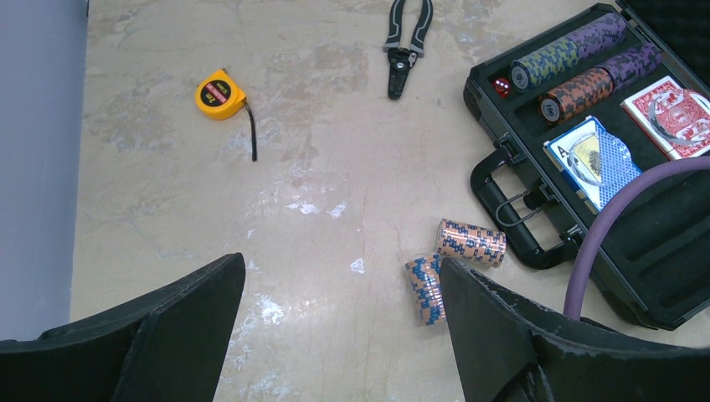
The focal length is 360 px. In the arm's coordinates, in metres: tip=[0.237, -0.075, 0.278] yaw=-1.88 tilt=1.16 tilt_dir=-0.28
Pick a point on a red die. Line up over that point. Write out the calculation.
Red die: pixel (501, 85)
Going straight down, the gripper lands at: (364, 300)
Offset right in the picture ~ 0.163 m
Offset up in the picture ~ 0.240 m
Picture right, in the arm's axes = (cos(yaw), sin(yaw)) = (cos(-1.88), sin(-1.88)) = (-0.304, -0.953)
Picture up, in the arm's axes = (-sin(yaw), cos(yaw)) = (0.953, -0.304)
Move = offset right * picture right + offset up * picture up = 0.163 * (-0.304, -0.953) + 0.240 * (0.953, -0.304) = (0.179, -0.228) m
New position = tip + move = (0.237, -0.075) + (0.179, -0.228) = (0.416, -0.303) m
Distance to move = sqrt(0.179**2 + (-0.228)**2) = 0.290 m
Lined up before the move (within 0.02 m)? 0.290 >= 0.02, so no
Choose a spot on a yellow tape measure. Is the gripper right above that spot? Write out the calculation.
Yellow tape measure: pixel (220, 96)
Going straight down, the gripper lands at: (364, 300)
Offset right in the picture ~ -0.184 m
Offset up in the picture ~ 0.250 m
Picture right, in the arm's axes = (cos(yaw), sin(yaw)) = (cos(-1.88), sin(-1.88)) = (-0.304, -0.953)
Picture up, in the arm's axes = (-sin(yaw), cos(yaw)) = (0.953, -0.304)
Move = offset right * picture right + offset up * picture up = -0.184 * (-0.304, -0.953) + 0.250 * (0.953, -0.304) = (0.294, 0.099) m
New position = tip + move = (0.237, -0.075) + (0.294, 0.099) = (0.531, 0.024) m
Distance to move = sqrt(0.294**2 + 0.099**2) = 0.310 m
Lined up (within 0.02 m)? 0.310 >= 0.02, so no
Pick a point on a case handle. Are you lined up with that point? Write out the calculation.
Case handle: pixel (541, 259)
Going straight down, the gripper lands at: (364, 300)
Offset right in the picture ~ 0.192 m
Offset up in the picture ~ 0.042 m
Picture right, in the arm's axes = (cos(yaw), sin(yaw)) = (cos(-1.88), sin(-1.88)) = (-0.304, -0.953)
Picture up, in the arm's axes = (-sin(yaw), cos(yaw)) = (0.953, -0.304)
Move = offset right * picture right + offset up * picture up = 0.192 * (-0.304, -0.953) + 0.042 * (0.953, -0.304) = (-0.018, -0.196) m
New position = tip + move = (0.237, -0.075) + (-0.018, -0.196) = (0.219, -0.271) m
Distance to move = sqrt((-0.018)**2 + (-0.196)**2) = 0.197 m
Lined up (within 0.02 m)? 0.197 >= 0.02, so no
